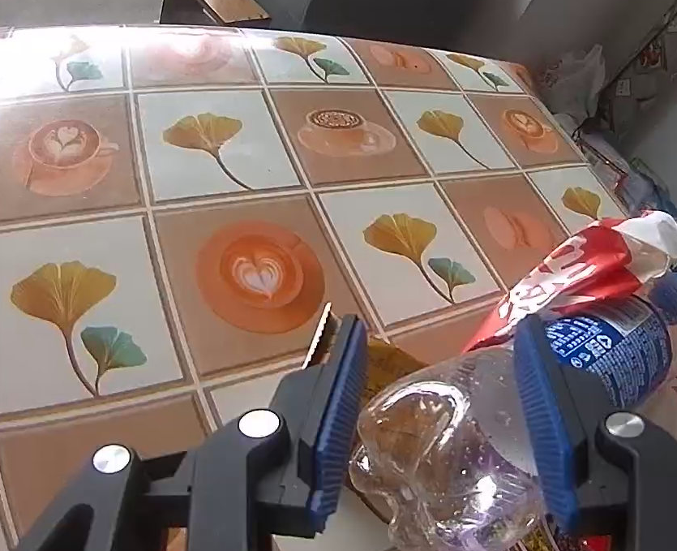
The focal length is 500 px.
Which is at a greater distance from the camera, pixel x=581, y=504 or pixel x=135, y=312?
pixel x=135, y=312
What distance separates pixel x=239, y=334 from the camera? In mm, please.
237
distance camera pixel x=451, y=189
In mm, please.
352
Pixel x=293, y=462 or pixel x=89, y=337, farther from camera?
pixel x=89, y=337
